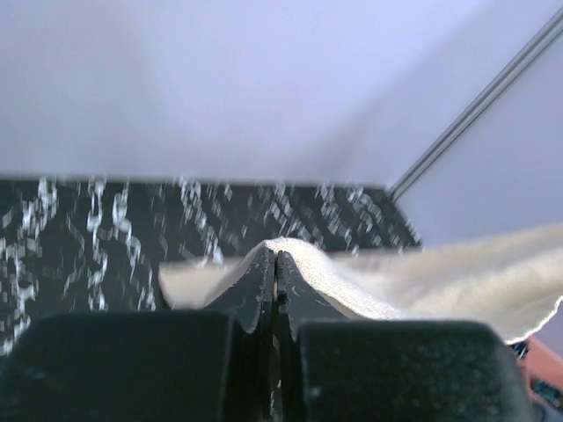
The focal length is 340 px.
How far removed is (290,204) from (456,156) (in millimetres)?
465

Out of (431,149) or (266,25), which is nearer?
(266,25)

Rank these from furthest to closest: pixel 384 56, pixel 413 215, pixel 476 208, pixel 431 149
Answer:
1. pixel 413 215
2. pixel 431 149
3. pixel 476 208
4. pixel 384 56

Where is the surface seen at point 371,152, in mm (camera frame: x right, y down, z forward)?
(221, -153, 851)

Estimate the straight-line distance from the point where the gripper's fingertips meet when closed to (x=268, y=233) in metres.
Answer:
0.552

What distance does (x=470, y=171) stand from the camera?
2.814ft

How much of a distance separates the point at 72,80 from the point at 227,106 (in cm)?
22.7

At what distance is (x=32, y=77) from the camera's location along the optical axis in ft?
1.424

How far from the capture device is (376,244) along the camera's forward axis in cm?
82.5

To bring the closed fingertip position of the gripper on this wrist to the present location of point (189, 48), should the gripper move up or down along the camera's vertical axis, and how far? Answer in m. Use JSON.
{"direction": "up", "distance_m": 0.251}

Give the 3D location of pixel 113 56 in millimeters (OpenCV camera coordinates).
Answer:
(-223, -208, 448)

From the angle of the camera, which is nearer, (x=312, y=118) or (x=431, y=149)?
(x=312, y=118)

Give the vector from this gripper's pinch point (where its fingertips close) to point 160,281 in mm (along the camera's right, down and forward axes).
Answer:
(-189, 86, 386)

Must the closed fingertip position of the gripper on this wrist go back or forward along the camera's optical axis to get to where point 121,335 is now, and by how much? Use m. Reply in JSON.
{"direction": "back", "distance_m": 0.116}

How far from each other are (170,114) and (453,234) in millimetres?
750

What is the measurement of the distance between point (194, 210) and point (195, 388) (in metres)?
0.646

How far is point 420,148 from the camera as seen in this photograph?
914mm

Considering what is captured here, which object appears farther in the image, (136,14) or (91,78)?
(91,78)

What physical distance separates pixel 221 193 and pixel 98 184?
226mm

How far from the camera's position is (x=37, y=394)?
0.029 metres

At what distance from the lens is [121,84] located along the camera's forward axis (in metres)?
0.483

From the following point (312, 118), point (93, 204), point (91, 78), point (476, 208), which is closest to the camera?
point (91, 78)

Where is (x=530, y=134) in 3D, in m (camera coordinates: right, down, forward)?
(0.545, -0.175, 0.747)

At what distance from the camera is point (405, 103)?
74.1 cm

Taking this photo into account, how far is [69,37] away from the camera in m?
0.412

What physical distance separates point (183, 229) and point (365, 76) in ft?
1.439

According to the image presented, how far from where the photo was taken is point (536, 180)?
74.1cm
